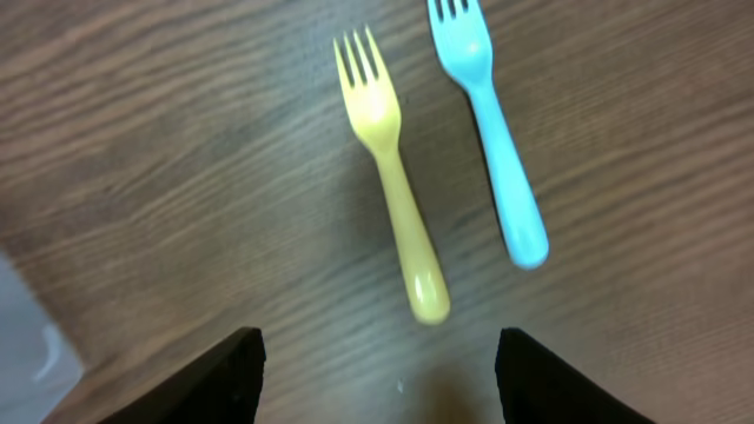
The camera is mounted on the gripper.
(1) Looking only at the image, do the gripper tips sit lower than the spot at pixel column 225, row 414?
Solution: no
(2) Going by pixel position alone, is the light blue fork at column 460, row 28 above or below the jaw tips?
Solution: above
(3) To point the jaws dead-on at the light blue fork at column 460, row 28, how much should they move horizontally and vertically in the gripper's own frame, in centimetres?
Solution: right by 4.0 centimetres and up by 7.5 centimetres
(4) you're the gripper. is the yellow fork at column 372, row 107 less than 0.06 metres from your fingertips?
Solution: no
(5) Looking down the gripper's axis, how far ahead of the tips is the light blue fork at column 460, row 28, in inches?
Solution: 5.0 inches
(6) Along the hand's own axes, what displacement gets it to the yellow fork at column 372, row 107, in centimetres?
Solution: left by 0.1 centimetres, up by 3.9 centimetres and forward by 12.0 centimetres
